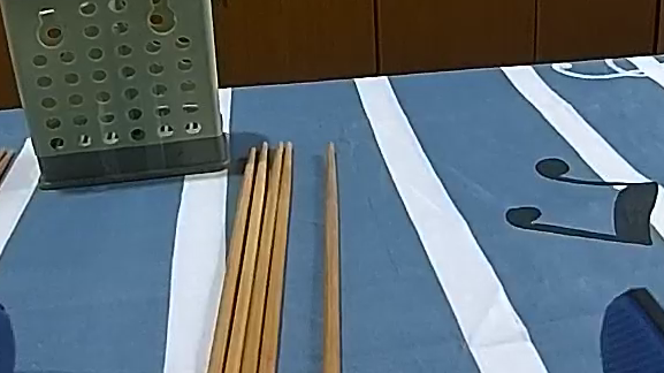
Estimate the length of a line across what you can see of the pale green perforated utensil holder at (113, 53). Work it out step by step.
True size ≈ 12.6 cm
Opposite edges: (15, 73), (215, 53)
Size in pixels = √((215 − 15)² + (73 − 53)²) = 201 px
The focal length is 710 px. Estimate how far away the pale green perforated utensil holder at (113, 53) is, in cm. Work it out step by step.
Distance = focal length × true size / size in pixels = 710 × 12.6 / 201 = 44.5 cm
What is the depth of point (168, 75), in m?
0.430
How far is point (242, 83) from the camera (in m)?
1.640
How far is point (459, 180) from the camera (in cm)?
42.8
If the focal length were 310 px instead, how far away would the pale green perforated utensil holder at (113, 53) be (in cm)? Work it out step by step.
Distance = focal length × true size / size in pixels = 310 × 12.6 / 201 = 19.4 cm
